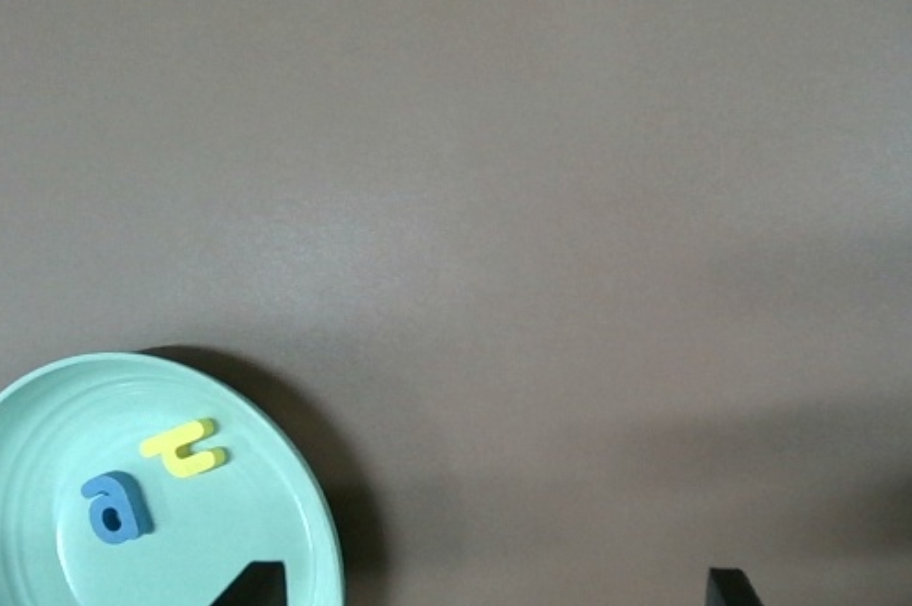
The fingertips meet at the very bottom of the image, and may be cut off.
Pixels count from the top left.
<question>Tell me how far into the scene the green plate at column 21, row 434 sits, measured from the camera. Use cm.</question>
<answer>33.1</answer>
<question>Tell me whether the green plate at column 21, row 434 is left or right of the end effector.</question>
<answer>left</answer>
